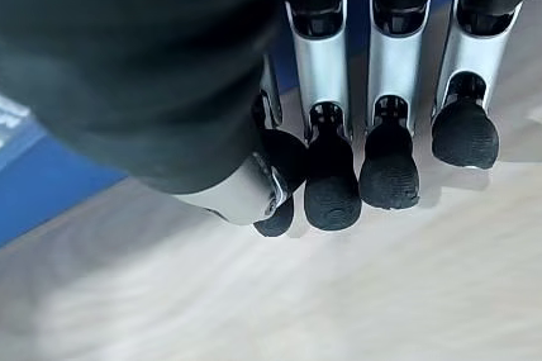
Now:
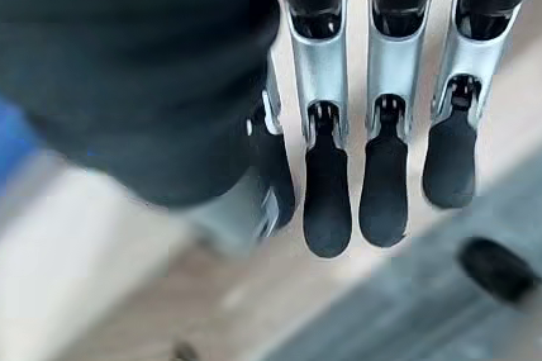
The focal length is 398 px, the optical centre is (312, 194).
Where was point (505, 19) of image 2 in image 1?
on the gripper
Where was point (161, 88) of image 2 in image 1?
on the gripper
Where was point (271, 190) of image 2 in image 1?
on the gripper
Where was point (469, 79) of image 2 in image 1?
on the gripper
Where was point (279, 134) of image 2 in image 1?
on the gripper
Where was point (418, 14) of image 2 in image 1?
on the gripper
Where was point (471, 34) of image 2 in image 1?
on the gripper
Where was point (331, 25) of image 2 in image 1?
on the gripper
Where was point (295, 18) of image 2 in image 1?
on the gripper
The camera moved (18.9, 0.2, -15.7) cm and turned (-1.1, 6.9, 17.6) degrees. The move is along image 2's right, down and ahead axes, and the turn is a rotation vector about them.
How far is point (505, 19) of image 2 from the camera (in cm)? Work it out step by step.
Match in image 1: it moves with the camera, so can't triangulate
Depth by eye ~ 10.5 cm
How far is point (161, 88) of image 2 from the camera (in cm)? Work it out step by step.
Match in image 1: it moves with the camera, so can't triangulate
Depth by eye ~ 5.3 cm
